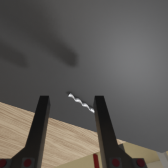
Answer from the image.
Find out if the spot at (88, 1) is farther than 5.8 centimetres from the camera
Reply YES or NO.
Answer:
YES
